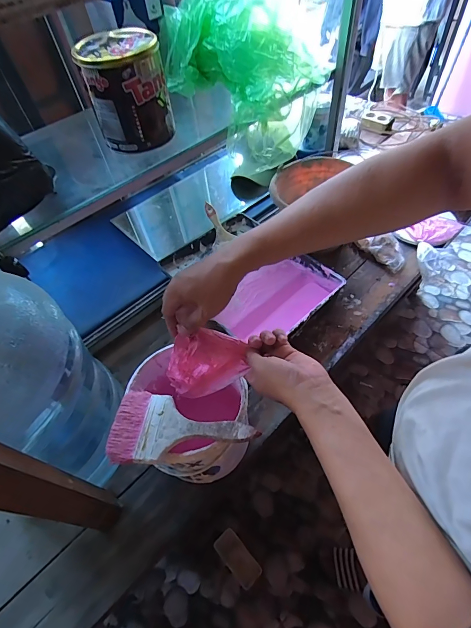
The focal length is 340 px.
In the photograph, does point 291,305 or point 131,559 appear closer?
point 131,559

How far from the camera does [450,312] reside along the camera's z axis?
167.7 cm

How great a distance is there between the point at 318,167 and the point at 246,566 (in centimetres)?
124.3

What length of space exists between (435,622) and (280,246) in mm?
360

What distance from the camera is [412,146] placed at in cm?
32.0

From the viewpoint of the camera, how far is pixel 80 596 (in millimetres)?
525

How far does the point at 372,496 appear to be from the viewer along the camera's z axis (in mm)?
330

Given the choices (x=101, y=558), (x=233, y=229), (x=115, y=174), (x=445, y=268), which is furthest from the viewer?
(x=445, y=268)

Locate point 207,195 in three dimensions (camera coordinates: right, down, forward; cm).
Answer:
(-11.3, -47.9, 139.0)

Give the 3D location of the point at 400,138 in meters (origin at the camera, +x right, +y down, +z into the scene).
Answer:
(0.601, -0.638, 1.245)

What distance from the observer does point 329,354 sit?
74.5cm

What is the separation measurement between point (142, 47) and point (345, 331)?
67.7 cm

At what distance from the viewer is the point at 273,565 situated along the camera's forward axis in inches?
44.27

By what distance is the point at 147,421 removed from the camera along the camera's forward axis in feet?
1.55

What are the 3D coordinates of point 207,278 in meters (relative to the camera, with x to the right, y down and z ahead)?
(-0.033, -0.042, 0.403)

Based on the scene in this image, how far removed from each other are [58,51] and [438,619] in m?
1.29

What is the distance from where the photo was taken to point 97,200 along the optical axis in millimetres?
618

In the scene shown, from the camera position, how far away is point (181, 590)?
1.10 metres

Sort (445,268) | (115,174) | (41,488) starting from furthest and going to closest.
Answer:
(445,268), (115,174), (41,488)

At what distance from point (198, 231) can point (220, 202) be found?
0.18 metres

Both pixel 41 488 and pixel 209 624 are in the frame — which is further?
pixel 209 624

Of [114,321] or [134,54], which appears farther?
[114,321]

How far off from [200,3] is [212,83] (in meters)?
0.14
